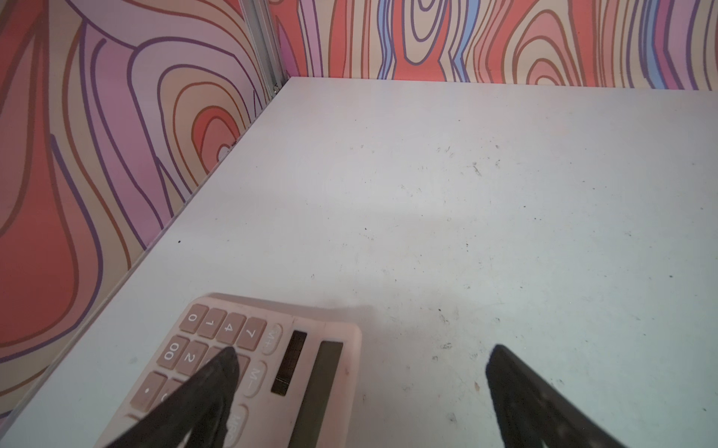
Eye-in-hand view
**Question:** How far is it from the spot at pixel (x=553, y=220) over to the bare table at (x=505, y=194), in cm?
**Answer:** 4.7 cm

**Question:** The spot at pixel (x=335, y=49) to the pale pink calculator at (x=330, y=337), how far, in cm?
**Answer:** 47.6 cm

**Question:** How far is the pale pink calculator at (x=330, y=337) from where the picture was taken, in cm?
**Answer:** 15.2 cm

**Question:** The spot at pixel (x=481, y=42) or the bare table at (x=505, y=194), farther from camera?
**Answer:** the spot at pixel (x=481, y=42)

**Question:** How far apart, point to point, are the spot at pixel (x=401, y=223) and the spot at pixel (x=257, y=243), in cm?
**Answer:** 14.1 cm

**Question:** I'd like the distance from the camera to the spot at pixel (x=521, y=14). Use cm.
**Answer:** 37.8 cm

